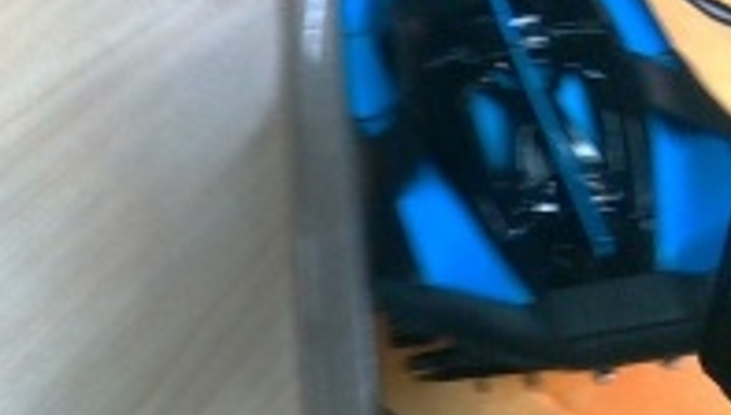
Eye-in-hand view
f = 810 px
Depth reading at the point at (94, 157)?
Roughly 25.3 centimetres from the viewpoint.
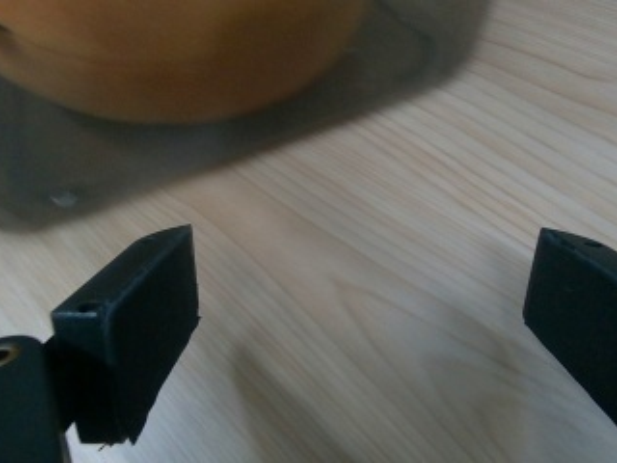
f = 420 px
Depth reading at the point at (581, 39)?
Roughly 16.8 centimetres from the viewpoint.
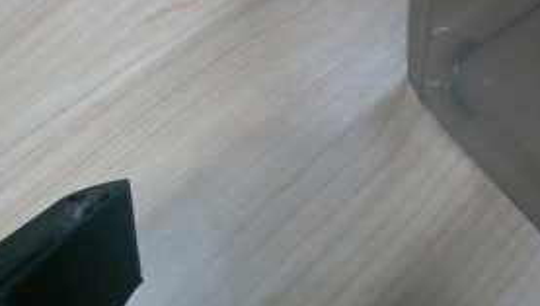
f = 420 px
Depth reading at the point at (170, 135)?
Roughly 16.4 centimetres from the viewpoint.
